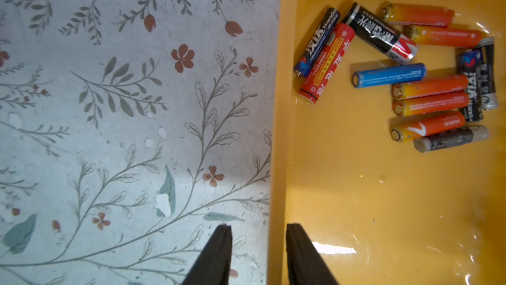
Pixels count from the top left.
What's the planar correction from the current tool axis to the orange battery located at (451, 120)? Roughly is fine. right 12 cm, then up 3 cm
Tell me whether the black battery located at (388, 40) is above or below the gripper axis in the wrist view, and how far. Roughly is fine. up 8 cm
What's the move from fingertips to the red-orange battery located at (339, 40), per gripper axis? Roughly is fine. right 5 cm, then up 8 cm, then forward 7 cm
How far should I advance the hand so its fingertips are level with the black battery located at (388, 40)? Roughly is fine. approximately 7 cm
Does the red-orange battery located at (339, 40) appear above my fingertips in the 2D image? yes
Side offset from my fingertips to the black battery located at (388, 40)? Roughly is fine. right 8 cm
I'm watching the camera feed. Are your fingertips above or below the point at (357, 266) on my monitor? above
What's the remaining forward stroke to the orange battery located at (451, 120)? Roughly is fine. approximately 5 cm
